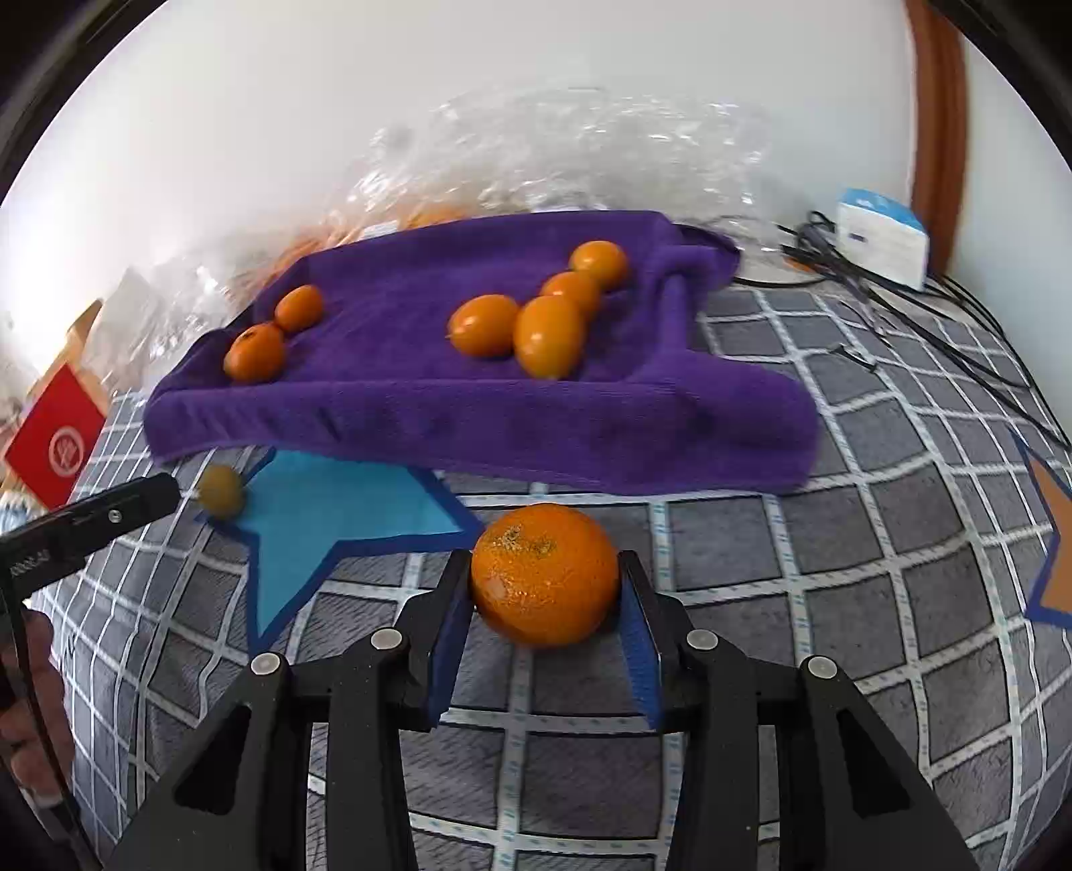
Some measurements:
Question: If the gripper were lined up over the blue star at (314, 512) but meant to reach the large orange mandarin at (545, 563), which way should it shift in the image, right or left?
Answer: right

Question: If the large orange mandarin at (545, 563) were perfectly sharp in this shot, would any blur on the blue star come from it being in front of the focus or behind the focus?
Answer: behind the focus

Question: Which way should I slide the picture under the crop box to centre the blue star, right or left?
Answer: right

